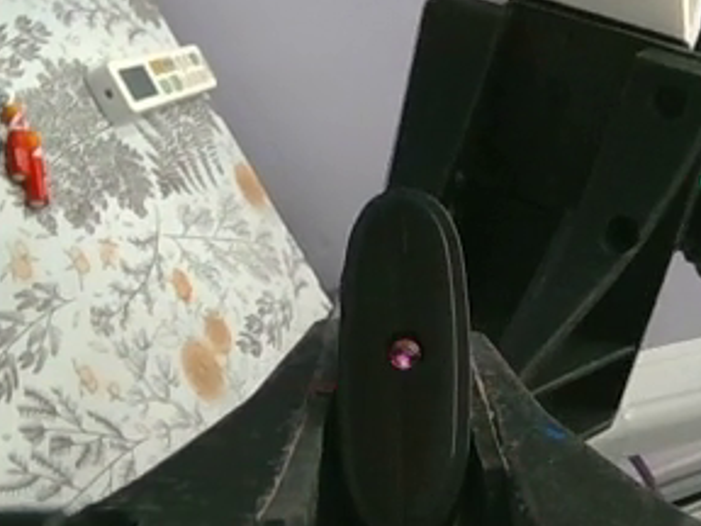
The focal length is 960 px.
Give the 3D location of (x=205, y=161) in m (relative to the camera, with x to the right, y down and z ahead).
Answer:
(-0.104, -0.073, 0.699)

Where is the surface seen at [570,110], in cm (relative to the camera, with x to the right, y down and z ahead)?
(5.4, -3.7, 23.0)

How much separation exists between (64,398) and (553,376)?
291 millimetres

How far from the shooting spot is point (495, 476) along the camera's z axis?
0.09 meters

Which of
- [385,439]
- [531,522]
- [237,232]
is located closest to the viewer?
[531,522]

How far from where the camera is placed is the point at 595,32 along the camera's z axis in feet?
0.73

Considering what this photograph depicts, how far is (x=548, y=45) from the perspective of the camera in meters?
0.23

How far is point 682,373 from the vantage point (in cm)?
53.8

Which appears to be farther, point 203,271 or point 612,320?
point 203,271

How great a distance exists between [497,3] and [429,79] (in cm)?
2.5

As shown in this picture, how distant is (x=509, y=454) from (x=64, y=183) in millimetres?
473

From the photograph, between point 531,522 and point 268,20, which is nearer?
point 531,522

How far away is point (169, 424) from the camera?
52.0 centimetres

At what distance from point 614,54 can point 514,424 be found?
14.8 cm

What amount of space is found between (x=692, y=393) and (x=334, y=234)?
379mm

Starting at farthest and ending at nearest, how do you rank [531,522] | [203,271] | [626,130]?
[203,271], [626,130], [531,522]

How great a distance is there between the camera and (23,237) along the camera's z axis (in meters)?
0.48

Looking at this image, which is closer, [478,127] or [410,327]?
[410,327]

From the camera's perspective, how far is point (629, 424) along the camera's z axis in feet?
1.74

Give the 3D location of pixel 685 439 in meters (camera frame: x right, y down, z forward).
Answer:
(0.193, 0.101, 0.540)

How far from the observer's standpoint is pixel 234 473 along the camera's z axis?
0.09m

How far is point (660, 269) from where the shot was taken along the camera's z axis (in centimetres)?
23.7

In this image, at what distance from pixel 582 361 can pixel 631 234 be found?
38mm
